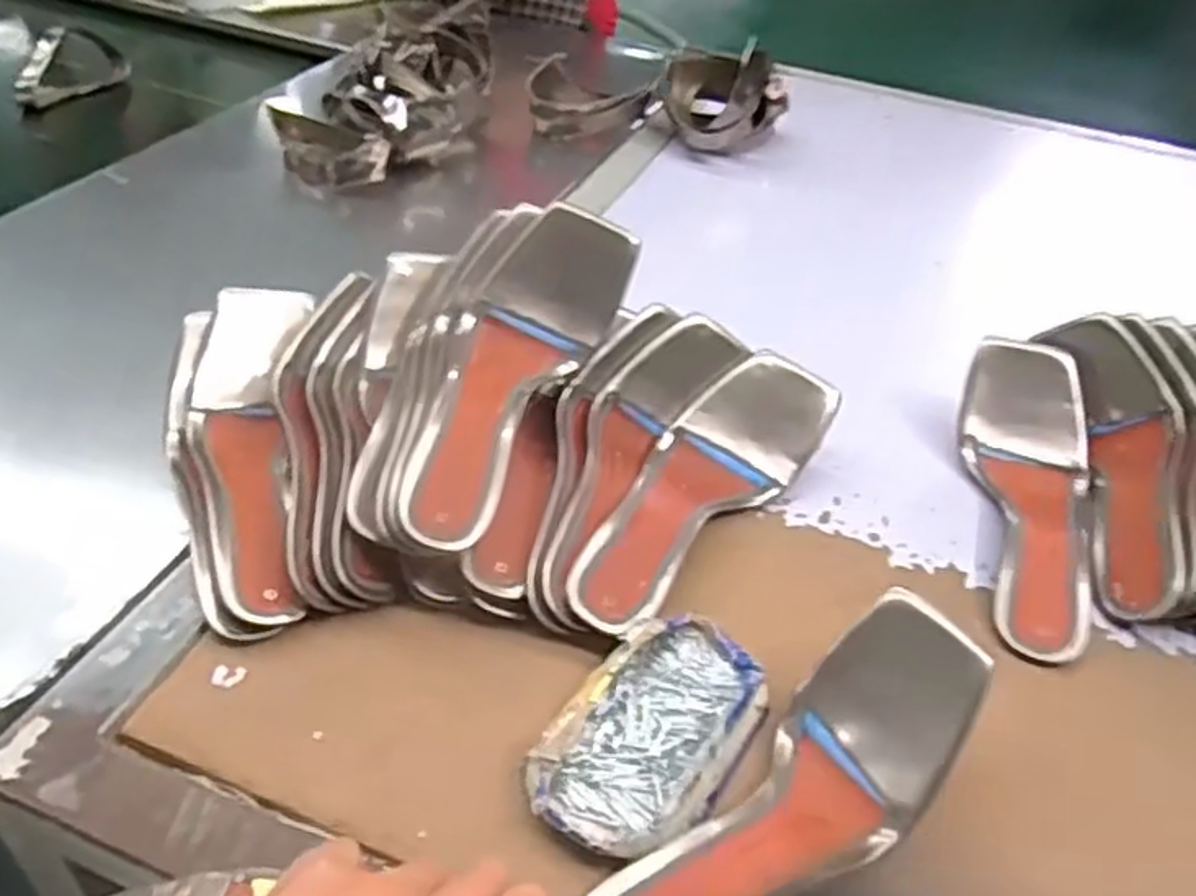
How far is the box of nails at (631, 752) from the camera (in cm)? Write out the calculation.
Edge pixels: (730, 639), (572, 842)
Real span ~ 12.2 cm
Span in the image = sqrt((730 - 572)**2 + (842 - 639)**2) = 257 px
Focal length ~ 950 px
Distance from the camera = focal length * real span / span in the image = 950 * 12.2 / 257 = 45.1 cm
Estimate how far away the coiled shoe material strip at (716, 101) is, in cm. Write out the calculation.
Edge pixels: (660, 99), (789, 99)
Real span ~ 13.9 cm
Span in the image = 789 - 660 = 129 px
Distance from the camera = focal length * real span / span in the image = 950 * 13.9 / 129 = 102.4 cm
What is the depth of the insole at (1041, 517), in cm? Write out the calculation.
Edge pixels: (1017, 340), (1035, 661)
Real span ~ 19.7 cm
Span in the image = sqrt((1035 - 1017)**2 + (661 - 340)**2) = 322 px
Distance from the camera = focal length * real span / span in the image = 950 * 19.7 / 322 = 58.1 cm
